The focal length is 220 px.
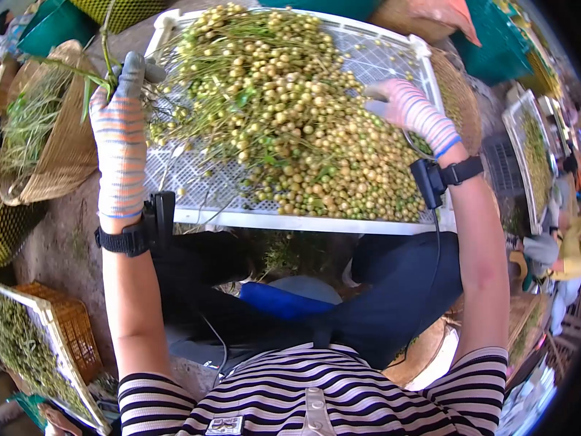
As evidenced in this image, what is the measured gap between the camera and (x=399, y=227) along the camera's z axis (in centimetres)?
44.7

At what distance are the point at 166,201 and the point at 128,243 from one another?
75 mm

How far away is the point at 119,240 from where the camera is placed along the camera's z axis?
0.549 feet

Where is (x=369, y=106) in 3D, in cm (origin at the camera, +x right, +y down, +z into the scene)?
(13.2, -17.7, 31.2)

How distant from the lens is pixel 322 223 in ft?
1.356

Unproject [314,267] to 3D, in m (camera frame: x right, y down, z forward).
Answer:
(0.085, 0.169, 0.753)

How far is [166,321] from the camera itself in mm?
282

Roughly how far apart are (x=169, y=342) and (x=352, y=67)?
2.421ft

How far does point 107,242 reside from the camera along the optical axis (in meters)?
0.163

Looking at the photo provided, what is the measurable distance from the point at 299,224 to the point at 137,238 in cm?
28.2

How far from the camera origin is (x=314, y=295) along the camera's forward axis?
567 mm

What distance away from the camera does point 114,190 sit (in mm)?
149

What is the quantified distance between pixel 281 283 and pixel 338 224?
0.841 ft

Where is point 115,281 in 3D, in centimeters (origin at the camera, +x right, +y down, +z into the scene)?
(-18.0, 6.8, 17.4)

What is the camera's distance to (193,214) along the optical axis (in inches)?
15.54

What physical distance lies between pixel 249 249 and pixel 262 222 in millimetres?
273

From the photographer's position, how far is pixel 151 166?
0.418m
